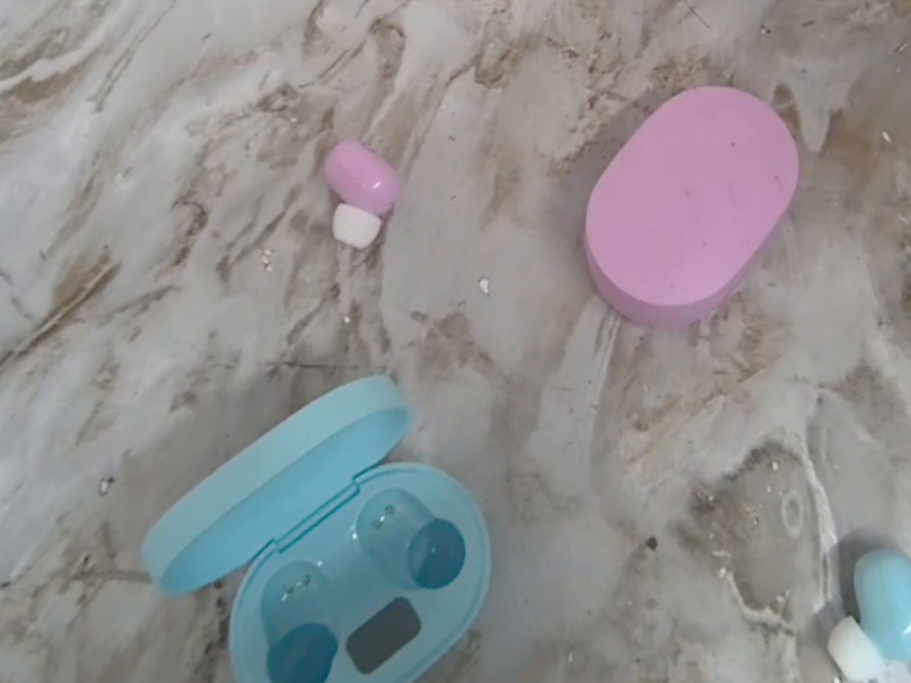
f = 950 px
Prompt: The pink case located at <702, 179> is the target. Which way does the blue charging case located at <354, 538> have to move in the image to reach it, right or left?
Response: right

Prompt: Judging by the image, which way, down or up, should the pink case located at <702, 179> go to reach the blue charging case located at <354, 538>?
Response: down

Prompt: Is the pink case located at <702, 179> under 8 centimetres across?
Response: Yes

